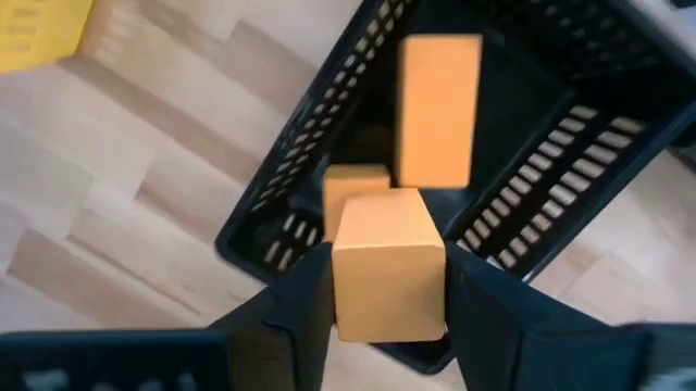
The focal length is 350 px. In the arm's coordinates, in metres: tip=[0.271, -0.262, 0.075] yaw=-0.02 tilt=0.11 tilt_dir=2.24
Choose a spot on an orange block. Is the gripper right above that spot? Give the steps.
Orange block: at (388, 261)
Where the gripper would land: (389, 256)
Offset right in the picture ≈ -0.001 m
Offset up in the picture ≈ 0.007 m
Picture right, in the arm's axes = (cos(yaw), sin(yaw)) = (cos(-0.02), sin(-0.02)) = (1.000, -0.020)
Picture up, in the arm's axes = (-sin(yaw), cos(yaw)) = (0.020, 1.000)
Move = offset right · picture right + offset up · picture up = -0.001 · (1.000, -0.020) + 0.007 · (0.020, 1.000) = (-0.001, 0.007) m
Target = tip + move = (0.271, -0.262) + (-0.001, 0.007) = (0.270, -0.255) m
Length of the move = √((-0.001)² + 0.007²) = 0.007 m
Lined up (within 0.02 m)? 0.007 < 0.02, so yes
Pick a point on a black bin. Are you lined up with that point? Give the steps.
Black bin: at (295, 206)
Where the gripper would land: (389, 256)
Offset right in the picture ≈ -0.048 m
Offset up in the picture ≈ -0.009 m, after correcting for the viewing angle (in raw pixels, the point is above the landing spot)
Picture right, in the arm's axes = (cos(yaw), sin(yaw)) = (cos(-0.02), sin(-0.02)) = (1.000, -0.020)
Picture up, in the arm's axes = (-sin(yaw), cos(yaw)) = (0.020, 1.000)
Move = offset right · picture right + offset up · picture up = -0.048 · (1.000, -0.020) + (-0.009) · (0.020, 1.000) = (-0.048, -0.008) m
Target = tip + move = (0.271, -0.262) + (-0.048, -0.008) = (0.223, -0.270) m
Length of the move = √((-0.048)² + (-0.008)²) = 0.049 m
Lined up (within 0.02 m)? 0.049 ≥ 0.02, so no
